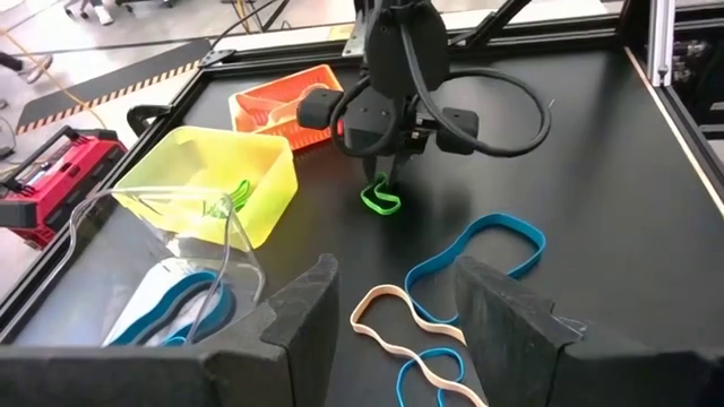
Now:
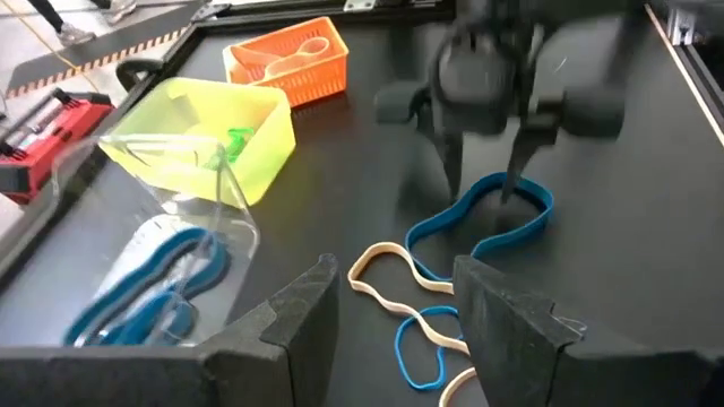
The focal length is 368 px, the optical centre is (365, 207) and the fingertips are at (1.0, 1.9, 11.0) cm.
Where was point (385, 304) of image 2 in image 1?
[386, 347]
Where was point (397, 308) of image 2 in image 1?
[398, 350]
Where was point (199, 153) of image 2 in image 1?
[207, 201]
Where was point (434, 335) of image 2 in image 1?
[434, 377]
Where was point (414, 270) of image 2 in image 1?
[413, 312]
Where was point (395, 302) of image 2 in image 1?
[395, 345]
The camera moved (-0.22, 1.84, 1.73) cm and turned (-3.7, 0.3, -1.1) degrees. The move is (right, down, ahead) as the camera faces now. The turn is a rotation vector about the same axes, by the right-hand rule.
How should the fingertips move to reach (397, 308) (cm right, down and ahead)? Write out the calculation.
Match in image 1: (398, 350)
Lens distortion: small
With the camera's turn undone = (398, 350) rotated by (3.7, -0.3, 1.1) degrees = (393, 324)
Parallax in y = 324 - 308 = 16 px
Pixels from centre = 324 - 207 = 117 px
Depth = (focal length · move down - pixels from centre · move ahead) / parallax = (368 · 1.84 - 117 · 1.73) / 16 = (677.12 - 202.41) / 16 = 474.71 / 16 = 29.7 cm
Right of the camera = (x - centre x) · depth / focal length = (397 - 365) · 29.7 / 368 = 2.6 cm
Down from the camera = (y - centre y) · depth / focal length = (308 - 207) · 29.7 / 368 = 8.2 cm
From the fingertips = (right, down, depth) - fingertips = (2.6, 8.2, 29.7) - (1.0, 1.9, 11.0) = (1.6, 6.3, 18.7) cm
Between the fingers? no
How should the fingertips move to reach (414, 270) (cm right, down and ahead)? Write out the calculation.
Match in image 1: (413, 312)
Lens distortion: small
With the camera's turn undone = (413, 312) rotated by (3.7, -0.3, 1.1) degrees = (409, 288)
Parallax in y = 288 - 270 = 18 px
Pixels from centre = 288 - 207 = 81 px
Depth = (focal length · move down - pixels from centre · move ahead) / parallax = (368 · 1.84 - 81 · 1.73) / 18 = (677.12 - 140.13) / 18 = 536.99 / 18 = 29.8 cm
Right of the camera = (x - centre x) · depth / focal length = (414 - 365) · 29.8 / 368 = 4.0 cm
Down from the camera = (y - centre y) · depth / focal length = (270 - 207) · 29.8 / 368 = 5.1 cm
From the fingertips = (right, down, depth) - fingertips = (4.0, 5.1, 29.8) - (1.0, 1.9, 11.0) = (3.0, 3.2, 18.8) cm
Between the fingers? no
